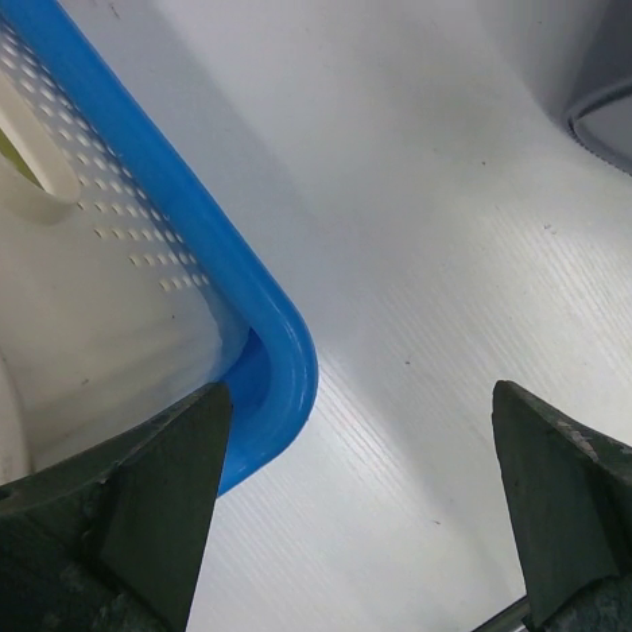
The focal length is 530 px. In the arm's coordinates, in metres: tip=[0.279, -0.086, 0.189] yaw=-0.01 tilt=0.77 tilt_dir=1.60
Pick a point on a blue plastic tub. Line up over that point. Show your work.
Blue plastic tub: at (272, 377)
Spot straight below the gripper: (371, 323)
Gap right in the image: about -0.037 m
Gap up in the image: about -0.009 m
Image right, in the arm's axes = (cos(yaw), sin(yaw)) = (cos(-0.01), sin(-0.01)) = (1.000, -0.010)
Image up, in the arm's axes = (-sin(yaw), cos(yaw)) = (0.010, 1.000)
Move = gap right * image right + gap up * image up = -0.037 * (1.000, -0.010) + (-0.009) * (0.010, 1.000) = (-0.037, -0.009) m
Goal = tip + move = (0.279, -0.086) + (-0.037, -0.009) = (0.242, -0.095) m
Length of the move = sqrt((-0.037)^2 + (-0.009)^2) = 0.038 m
Lined up already (within 0.02 m)? 0.038 >= 0.02, so no
